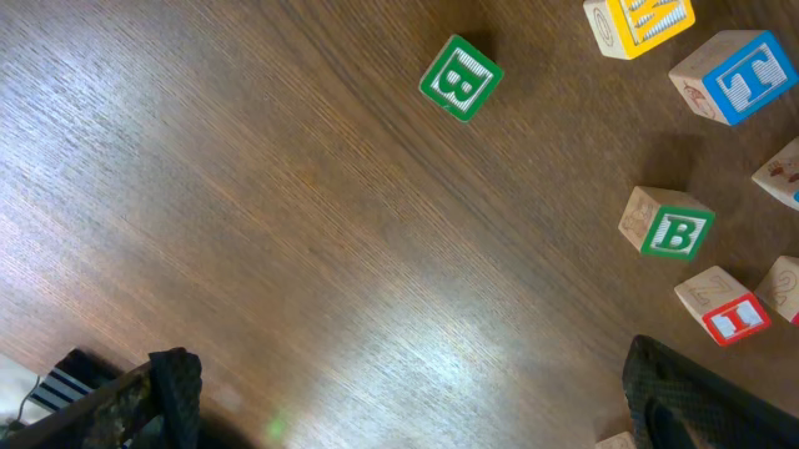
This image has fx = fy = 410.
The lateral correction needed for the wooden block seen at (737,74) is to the right.
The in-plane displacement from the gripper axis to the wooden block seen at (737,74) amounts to 6.0 inches right and 2.1 inches up.
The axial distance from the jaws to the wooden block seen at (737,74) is 4.8 inches.
